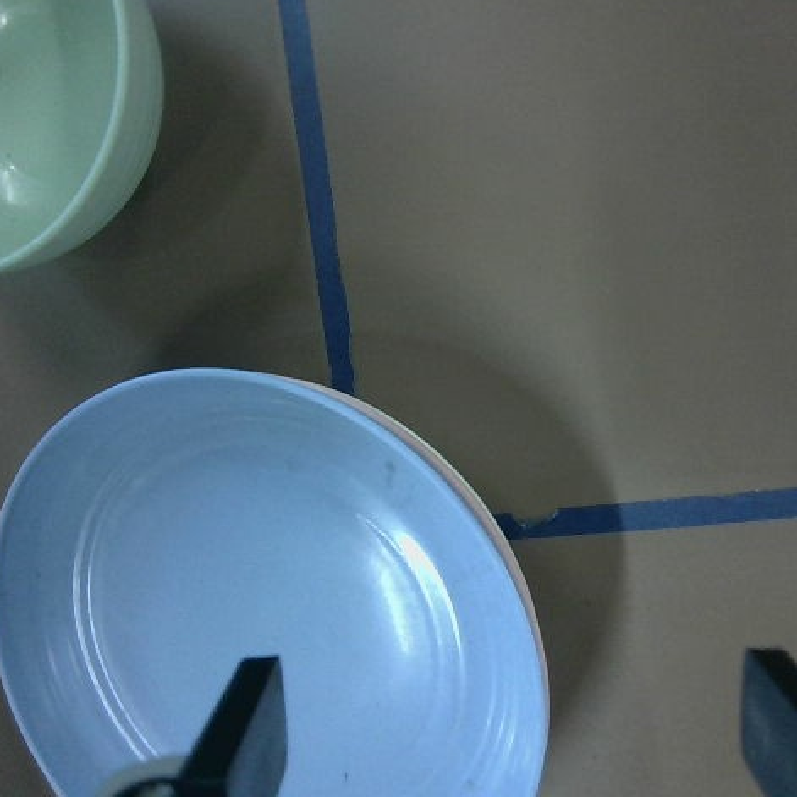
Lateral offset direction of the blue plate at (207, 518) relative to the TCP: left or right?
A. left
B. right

A

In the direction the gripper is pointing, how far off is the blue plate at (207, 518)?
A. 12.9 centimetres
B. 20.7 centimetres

A

